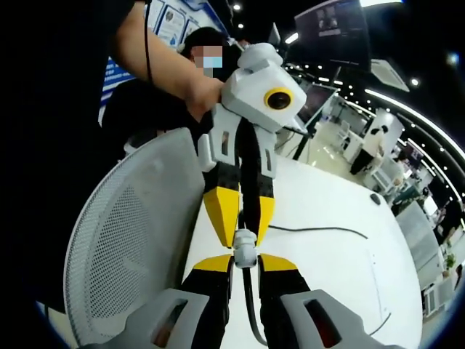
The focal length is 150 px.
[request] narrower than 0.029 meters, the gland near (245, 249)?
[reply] yes
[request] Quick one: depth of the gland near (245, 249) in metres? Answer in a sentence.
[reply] Its depth is about 0.113 meters.
